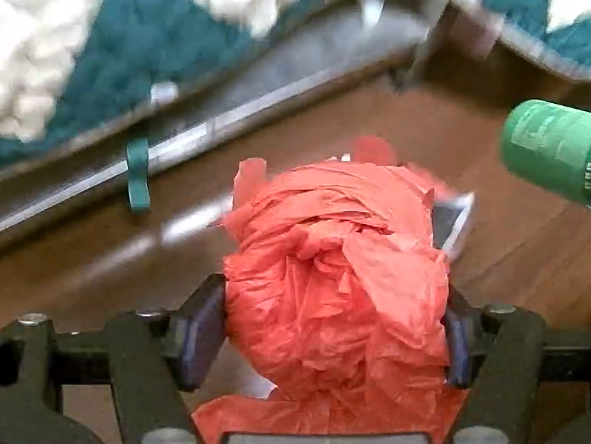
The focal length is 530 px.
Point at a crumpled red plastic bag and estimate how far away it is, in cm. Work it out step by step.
Location: (335, 267)
Opposite edges: (224, 295), (450, 288)
Size in the image = √((450 − 224)² + (295 − 288)²) = 226 px
Actual size ≈ 5.4 cm
Depth = focal length × actual size ÷ size in the image = 530 × 5.4 ÷ 226 = 12.7 cm
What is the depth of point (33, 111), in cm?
21.3
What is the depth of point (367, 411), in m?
0.12
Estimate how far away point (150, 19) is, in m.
0.21
